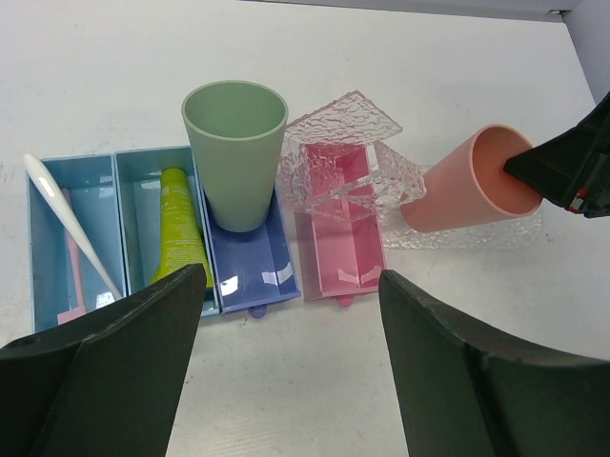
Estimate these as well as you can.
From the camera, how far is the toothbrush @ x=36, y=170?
32.7 centimeters from the camera.
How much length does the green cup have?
around 13.6 centimeters
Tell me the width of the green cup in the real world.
Looks like 7.6 centimeters.
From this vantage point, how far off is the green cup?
The camera is 35.8 centimeters from the green cup.
